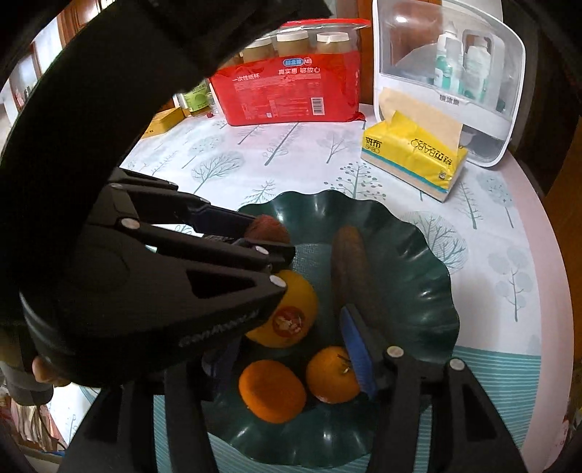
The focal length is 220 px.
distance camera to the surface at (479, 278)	17 cm
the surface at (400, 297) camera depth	16 cm
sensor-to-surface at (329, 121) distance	37 cm
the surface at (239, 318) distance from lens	6 cm
